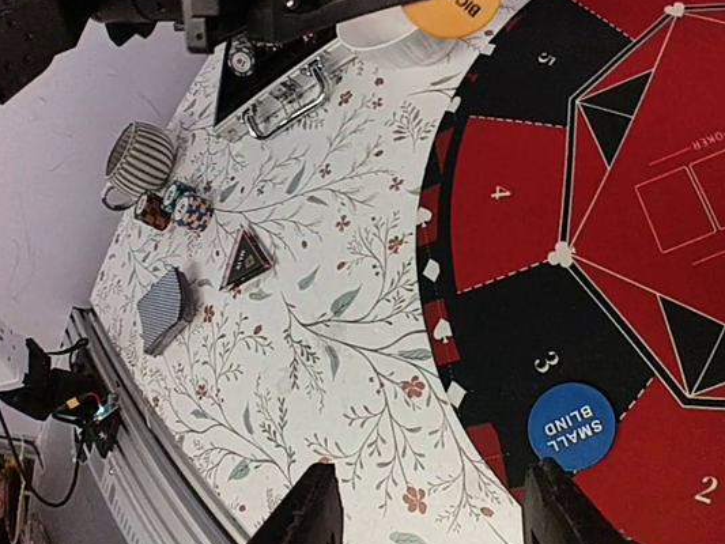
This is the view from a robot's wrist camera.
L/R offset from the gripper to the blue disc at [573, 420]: Right: 78mm
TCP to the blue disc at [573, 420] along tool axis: 104mm
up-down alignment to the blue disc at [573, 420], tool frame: Down: 95mm
